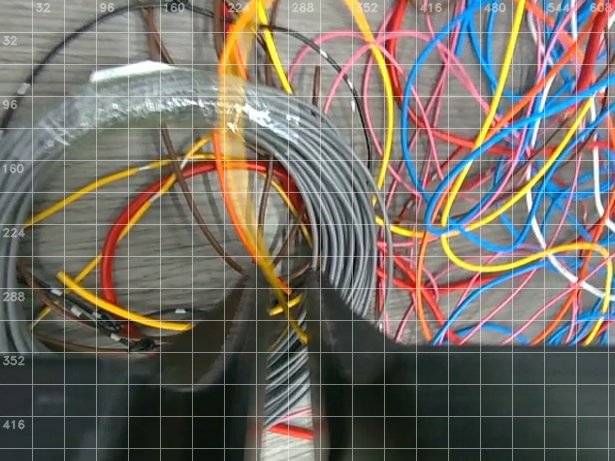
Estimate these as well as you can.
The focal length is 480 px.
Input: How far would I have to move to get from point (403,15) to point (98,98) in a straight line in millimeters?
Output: 108 millimeters
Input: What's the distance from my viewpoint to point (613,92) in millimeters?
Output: 226 millimeters
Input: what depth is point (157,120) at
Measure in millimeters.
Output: 122 millimeters
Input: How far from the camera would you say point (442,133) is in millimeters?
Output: 178 millimeters
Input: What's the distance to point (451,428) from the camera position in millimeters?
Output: 32 millimeters
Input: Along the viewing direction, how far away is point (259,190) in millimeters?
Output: 155 millimeters
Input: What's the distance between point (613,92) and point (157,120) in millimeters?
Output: 213 millimeters
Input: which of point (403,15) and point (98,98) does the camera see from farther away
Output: point (403,15)
